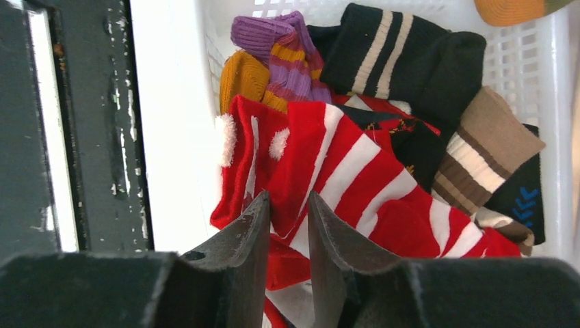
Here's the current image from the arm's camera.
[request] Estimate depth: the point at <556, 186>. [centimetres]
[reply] 22.4
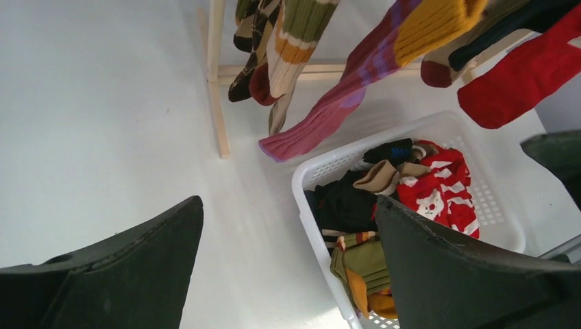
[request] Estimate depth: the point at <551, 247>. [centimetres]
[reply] 63.9
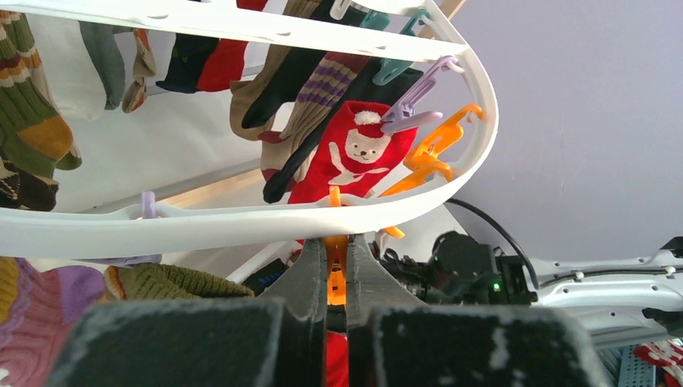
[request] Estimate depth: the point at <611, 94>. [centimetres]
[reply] 62.4
